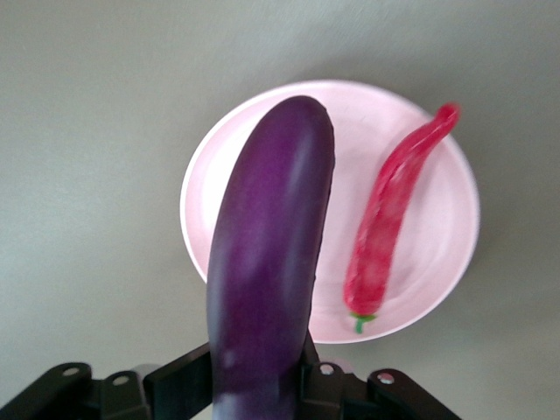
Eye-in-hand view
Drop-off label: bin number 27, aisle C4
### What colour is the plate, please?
Light pink

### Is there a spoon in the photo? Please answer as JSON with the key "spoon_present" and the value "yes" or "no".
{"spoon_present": "no"}

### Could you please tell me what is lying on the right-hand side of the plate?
It is a red chili pepper.

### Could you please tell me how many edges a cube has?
12 edges

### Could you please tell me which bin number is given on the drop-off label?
Bin number 27

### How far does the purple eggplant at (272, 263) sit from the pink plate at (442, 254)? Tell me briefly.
approx 17.1 cm

